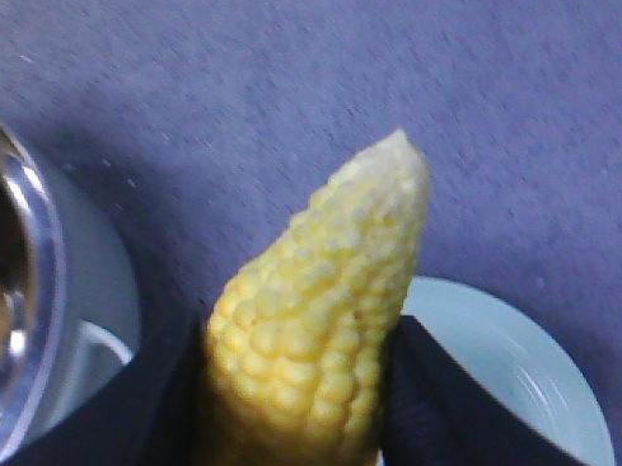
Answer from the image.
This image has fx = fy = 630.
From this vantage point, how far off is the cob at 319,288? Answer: ~10.2 centimeters
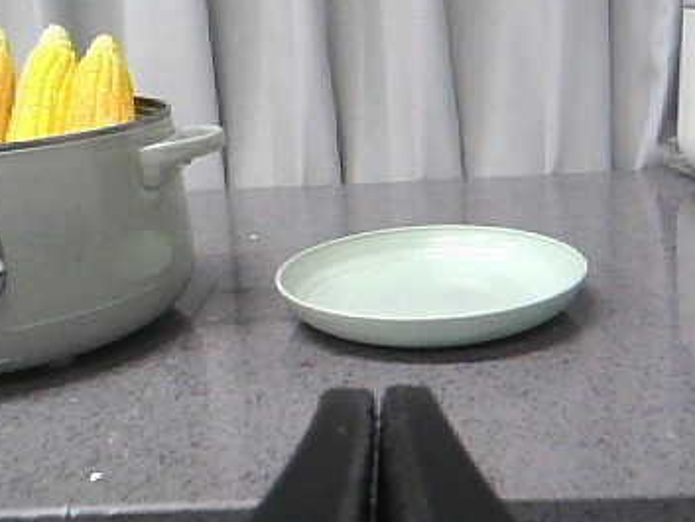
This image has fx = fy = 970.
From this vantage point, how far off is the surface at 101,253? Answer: ~54.7 centimeters
